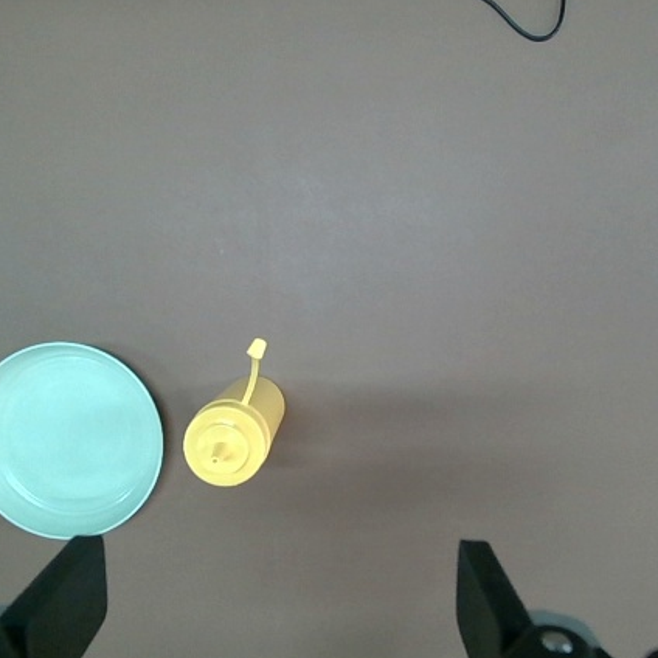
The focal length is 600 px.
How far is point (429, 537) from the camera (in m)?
0.615
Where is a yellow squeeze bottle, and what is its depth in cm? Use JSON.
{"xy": [232, 433], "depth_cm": 43.7}
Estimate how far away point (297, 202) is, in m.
0.594
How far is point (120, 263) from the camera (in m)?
0.601
